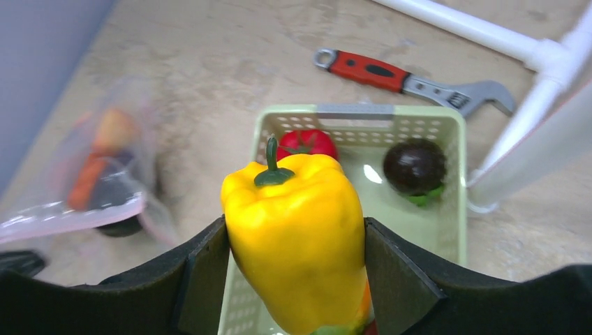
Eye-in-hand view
The distance between the lens and the surface at (367, 180) is 36.5 cm.
From where the picture was taken, the surface at (218, 49) is about 48.5 cm away.
The estimated distance from the surface at (62, 124) to the surface at (65, 50) is 14.1 cm.
When the surface at (452, 273) and the surface at (65, 50) are compared by distance to the camera, the closer is the surface at (452, 273).
By my estimate, the surface at (227, 320) is 29.6 cm from the camera.
The surface at (315, 132) appears at a camera distance of 33.6 cm.
